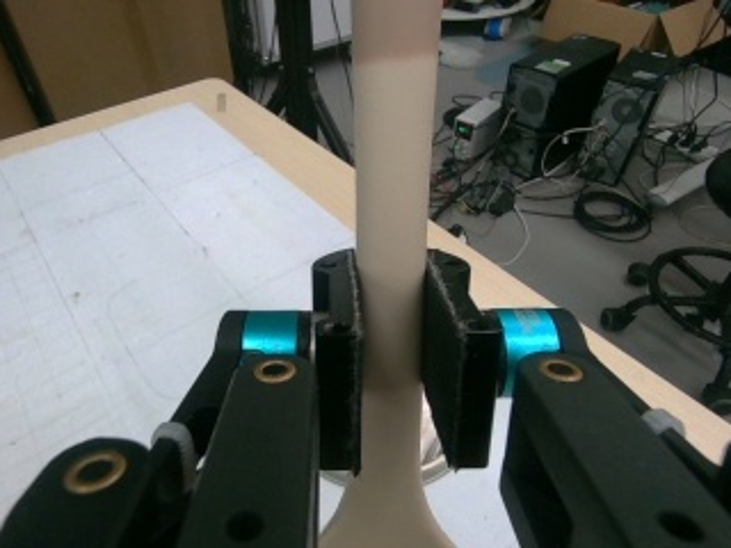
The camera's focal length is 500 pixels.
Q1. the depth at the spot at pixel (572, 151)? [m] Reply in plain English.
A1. Its depth is about 1.71m.

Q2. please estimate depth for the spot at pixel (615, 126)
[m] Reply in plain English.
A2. That's 1.59m.

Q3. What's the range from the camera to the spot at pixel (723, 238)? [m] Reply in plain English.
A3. 1.54m from the camera.

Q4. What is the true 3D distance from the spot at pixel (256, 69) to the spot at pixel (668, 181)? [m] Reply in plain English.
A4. 1.64m

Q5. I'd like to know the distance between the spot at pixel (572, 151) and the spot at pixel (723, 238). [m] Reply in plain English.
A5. About 0.51m apart.

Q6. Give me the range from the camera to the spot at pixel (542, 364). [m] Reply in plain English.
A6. The camera is 0.07m from the spot at pixel (542, 364).

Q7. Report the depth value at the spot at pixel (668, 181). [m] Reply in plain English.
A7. That's 1.74m.

